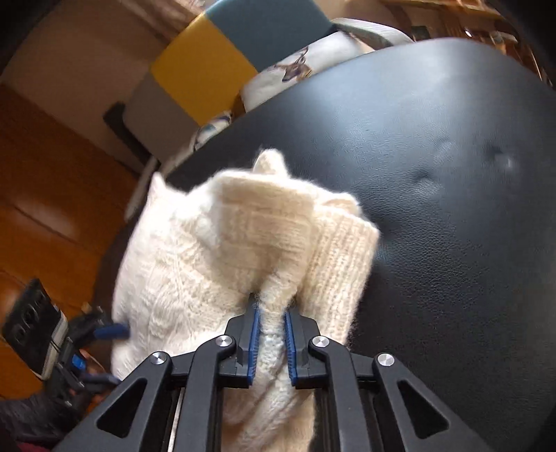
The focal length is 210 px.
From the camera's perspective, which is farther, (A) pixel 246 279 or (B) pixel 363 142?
(B) pixel 363 142

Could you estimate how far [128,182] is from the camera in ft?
4.46

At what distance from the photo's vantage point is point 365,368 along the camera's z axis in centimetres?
6.4

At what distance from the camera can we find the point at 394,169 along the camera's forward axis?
5.77 inches

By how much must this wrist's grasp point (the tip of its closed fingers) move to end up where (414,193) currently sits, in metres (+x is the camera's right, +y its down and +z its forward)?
(0.103, -0.073, 0.001)

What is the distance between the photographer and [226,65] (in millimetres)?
632

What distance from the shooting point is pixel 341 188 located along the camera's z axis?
6.79 inches

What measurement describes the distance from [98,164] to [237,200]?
5.831ft

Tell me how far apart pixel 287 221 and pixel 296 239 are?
10mm

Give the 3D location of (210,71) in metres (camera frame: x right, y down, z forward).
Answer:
(-0.260, -0.713, 0.653)

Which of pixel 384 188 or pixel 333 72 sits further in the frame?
pixel 333 72

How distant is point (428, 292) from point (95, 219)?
5.360ft

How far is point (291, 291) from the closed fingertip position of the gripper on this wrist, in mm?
28

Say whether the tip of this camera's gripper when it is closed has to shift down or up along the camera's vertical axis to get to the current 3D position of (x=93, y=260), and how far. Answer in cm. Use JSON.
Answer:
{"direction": "down", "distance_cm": 7.6}

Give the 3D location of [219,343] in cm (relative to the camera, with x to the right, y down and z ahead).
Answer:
(-2.1, 3.8, 7.4)

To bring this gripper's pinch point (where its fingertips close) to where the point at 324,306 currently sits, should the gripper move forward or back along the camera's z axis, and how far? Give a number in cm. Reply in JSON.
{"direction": "back", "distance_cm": 2.7}

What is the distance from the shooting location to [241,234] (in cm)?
10.9

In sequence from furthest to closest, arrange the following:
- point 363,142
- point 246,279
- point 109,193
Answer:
1. point 109,193
2. point 363,142
3. point 246,279

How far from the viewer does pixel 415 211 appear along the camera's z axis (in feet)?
0.41

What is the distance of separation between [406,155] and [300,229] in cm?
12.4

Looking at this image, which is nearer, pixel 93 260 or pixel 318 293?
pixel 318 293

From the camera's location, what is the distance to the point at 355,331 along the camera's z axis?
0.12 metres

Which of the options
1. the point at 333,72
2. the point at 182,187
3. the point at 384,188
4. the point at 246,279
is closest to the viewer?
the point at 246,279

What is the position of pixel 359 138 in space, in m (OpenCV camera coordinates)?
(0.084, -0.102, 0.180)

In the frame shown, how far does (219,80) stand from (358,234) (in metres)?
0.93

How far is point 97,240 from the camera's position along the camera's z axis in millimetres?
1057
